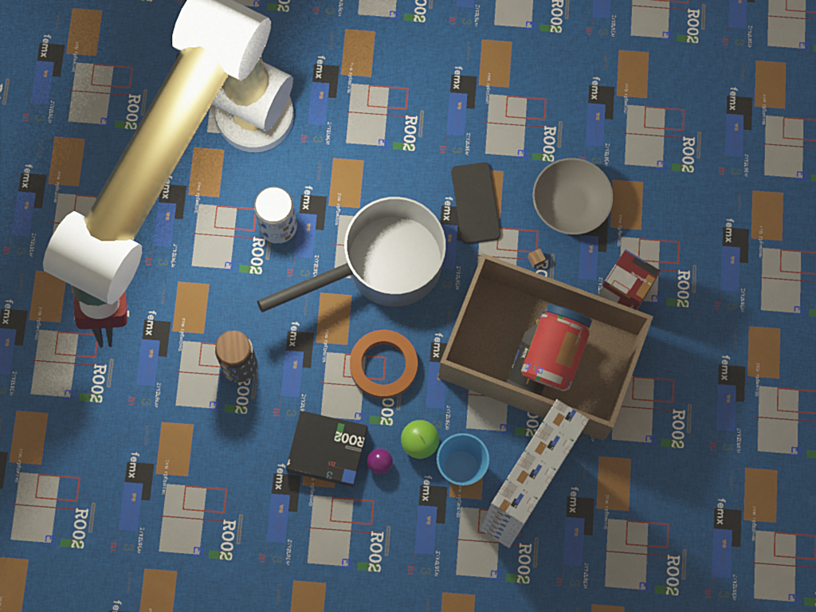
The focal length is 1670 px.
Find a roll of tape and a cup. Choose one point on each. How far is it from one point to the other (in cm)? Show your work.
Roll of tape: pixel (378, 340), depth ≈ 284.3 cm
Cup: pixel (462, 459), depth ≈ 281.3 cm
Gap in the image plane ≈ 24.5 cm
Depth gap = 284.3 - 281.3 = 3.0 cm
Straight-line distance = √(gap in the image plane² + depth gap²) = √(24.5² + 3.0²) = 24.7 cm
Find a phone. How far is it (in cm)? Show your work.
Position in the image: (476, 202)
Edge pixels: (469, 164), (481, 241)
Size in the image = √((481 - 469)² + (241 - 164)²) = 78 px
Actual size ≈ 14.2 cm
Depth = focal length × actual size / size in the image = 1670 × 14.2 / 78 = 304.0 cm
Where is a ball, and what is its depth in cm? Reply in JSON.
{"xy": [379, 461], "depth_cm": 277.2}
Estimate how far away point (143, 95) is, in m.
2.977
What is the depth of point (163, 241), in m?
2.909
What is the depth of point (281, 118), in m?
2.932
